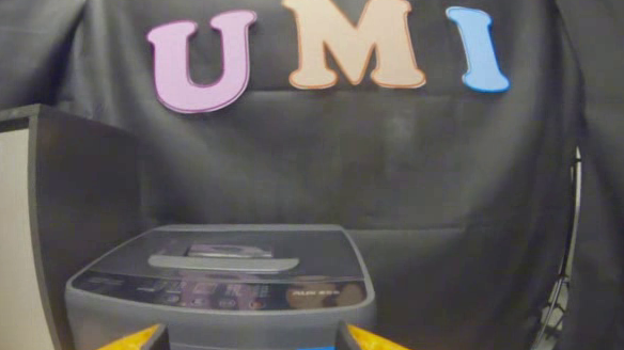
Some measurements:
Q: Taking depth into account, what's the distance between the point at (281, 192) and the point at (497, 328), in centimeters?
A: 78.7 centimeters.
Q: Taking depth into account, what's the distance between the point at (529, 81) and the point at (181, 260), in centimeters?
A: 96.2 centimeters.
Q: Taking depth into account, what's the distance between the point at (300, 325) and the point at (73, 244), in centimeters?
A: 31.2 centimeters.
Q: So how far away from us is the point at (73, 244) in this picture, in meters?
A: 0.369 meters.
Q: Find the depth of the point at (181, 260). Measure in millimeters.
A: 437 millimeters.
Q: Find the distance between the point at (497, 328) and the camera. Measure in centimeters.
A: 84.1 centimeters.
